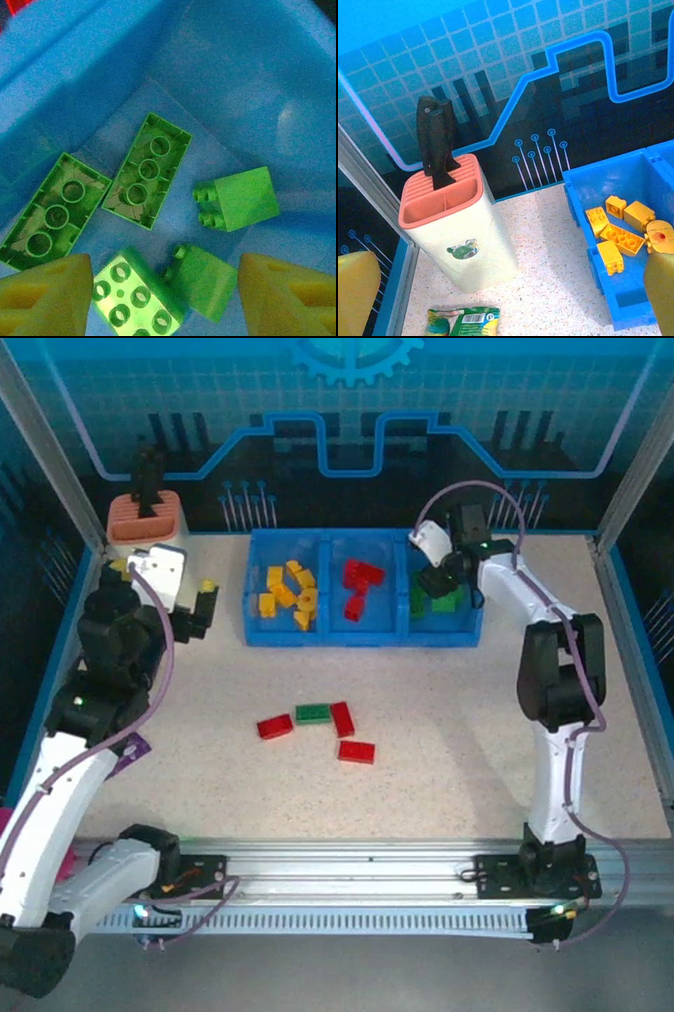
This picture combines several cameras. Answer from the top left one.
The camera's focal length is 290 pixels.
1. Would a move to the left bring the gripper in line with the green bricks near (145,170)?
Yep
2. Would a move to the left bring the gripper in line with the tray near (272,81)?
Nope
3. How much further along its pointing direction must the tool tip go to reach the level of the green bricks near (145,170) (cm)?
8.9 cm
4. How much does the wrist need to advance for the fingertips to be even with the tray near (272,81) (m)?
0.062 m
